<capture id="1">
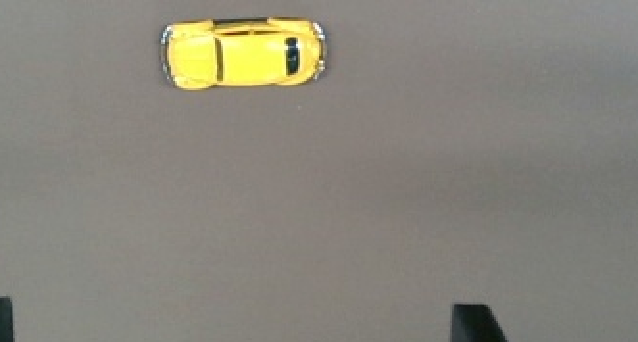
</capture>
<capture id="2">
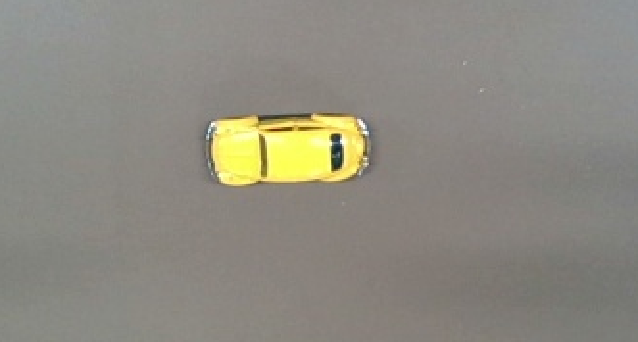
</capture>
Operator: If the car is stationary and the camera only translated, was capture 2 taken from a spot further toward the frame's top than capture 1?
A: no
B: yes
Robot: B
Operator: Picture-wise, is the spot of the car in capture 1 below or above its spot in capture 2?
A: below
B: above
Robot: B
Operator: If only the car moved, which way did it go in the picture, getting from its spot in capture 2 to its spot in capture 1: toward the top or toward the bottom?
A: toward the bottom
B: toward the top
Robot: B
